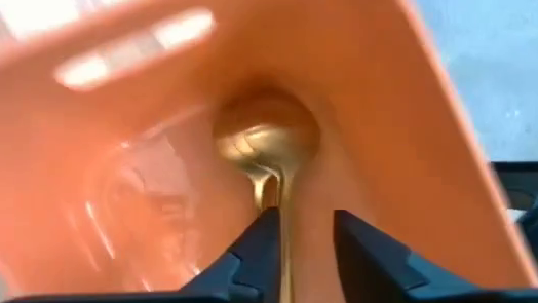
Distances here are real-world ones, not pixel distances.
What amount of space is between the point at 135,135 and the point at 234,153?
0.163 ft

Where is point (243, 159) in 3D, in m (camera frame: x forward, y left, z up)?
(0.139, 0.011, -0.004)

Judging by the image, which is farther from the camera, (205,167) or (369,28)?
(205,167)

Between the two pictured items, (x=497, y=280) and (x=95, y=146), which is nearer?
(x=497, y=280)

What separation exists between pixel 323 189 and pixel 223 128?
2.18 inches

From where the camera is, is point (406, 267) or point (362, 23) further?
point (362, 23)

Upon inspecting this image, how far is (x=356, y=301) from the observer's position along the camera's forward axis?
77 mm

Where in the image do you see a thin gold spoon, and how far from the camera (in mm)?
(265,134), 135 mm

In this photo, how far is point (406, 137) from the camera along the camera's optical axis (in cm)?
11.1

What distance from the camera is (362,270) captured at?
0.240 ft

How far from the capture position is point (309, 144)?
0.456ft

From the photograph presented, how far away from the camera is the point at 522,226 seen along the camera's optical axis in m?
0.157

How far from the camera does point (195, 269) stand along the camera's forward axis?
156mm

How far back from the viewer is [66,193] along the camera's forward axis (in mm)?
147

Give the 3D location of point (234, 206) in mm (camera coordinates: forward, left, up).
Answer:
(159, 16, -26)

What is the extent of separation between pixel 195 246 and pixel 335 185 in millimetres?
72

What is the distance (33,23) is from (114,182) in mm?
82

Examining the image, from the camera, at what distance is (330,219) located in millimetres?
160
